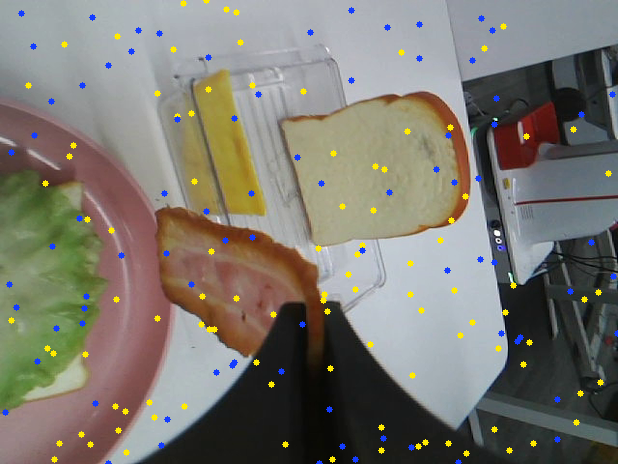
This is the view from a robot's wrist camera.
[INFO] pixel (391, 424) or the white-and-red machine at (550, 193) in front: pixel (391, 424)
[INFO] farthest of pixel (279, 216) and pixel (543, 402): pixel (543, 402)
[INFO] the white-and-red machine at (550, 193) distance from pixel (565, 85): 49.6 inches
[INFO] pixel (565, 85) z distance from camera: 102.8 inches
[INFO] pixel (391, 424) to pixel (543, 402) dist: 122.5 inches
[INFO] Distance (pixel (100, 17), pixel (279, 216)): 7.1 inches
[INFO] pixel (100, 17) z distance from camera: 11.4 inches
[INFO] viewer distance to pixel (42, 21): 10.5 inches
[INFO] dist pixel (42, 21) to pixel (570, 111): 105.2 inches
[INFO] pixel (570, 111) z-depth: 96.5 inches
